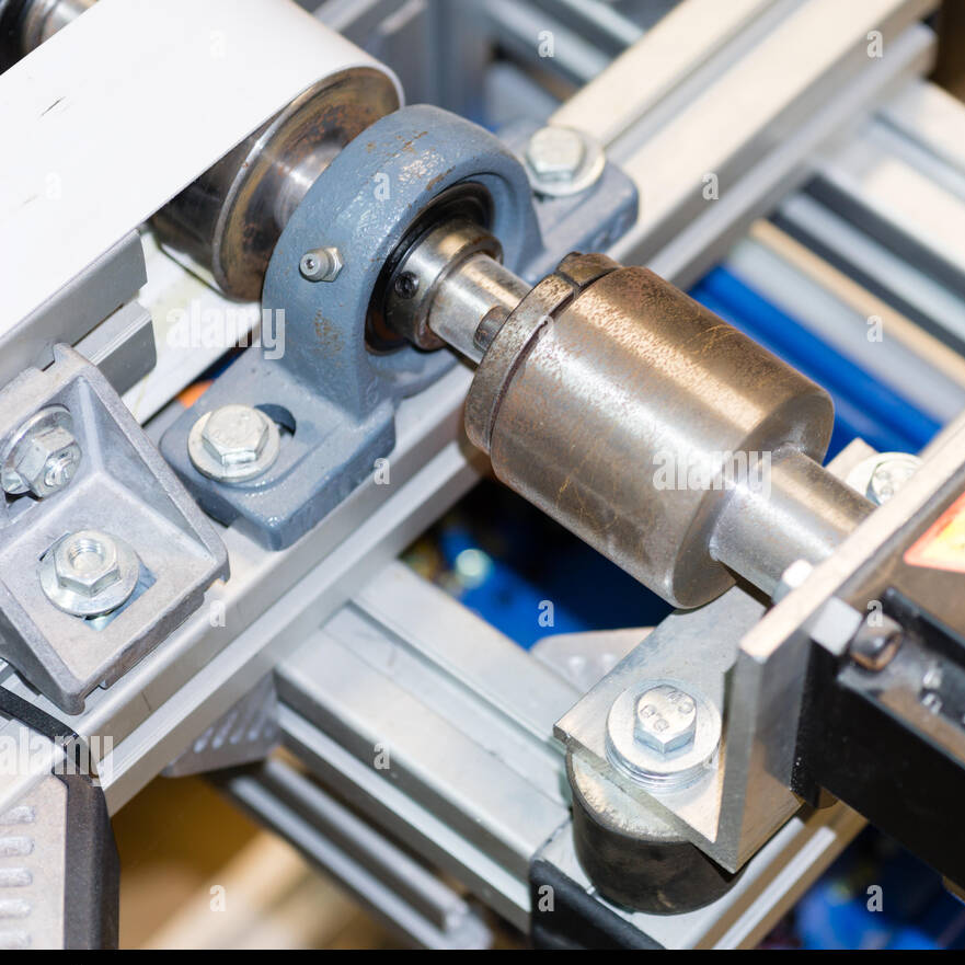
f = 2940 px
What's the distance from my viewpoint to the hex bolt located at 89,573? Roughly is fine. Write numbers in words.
sixty-five centimetres

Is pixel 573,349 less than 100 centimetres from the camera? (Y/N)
Y

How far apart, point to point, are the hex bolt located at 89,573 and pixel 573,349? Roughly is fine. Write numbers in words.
twelve centimetres

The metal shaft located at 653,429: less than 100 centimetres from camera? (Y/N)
Y

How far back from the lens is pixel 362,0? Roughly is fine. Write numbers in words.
eighty-one centimetres

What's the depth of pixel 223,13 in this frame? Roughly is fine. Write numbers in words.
sixty-seven centimetres

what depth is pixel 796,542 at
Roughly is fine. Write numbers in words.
sixty-two centimetres

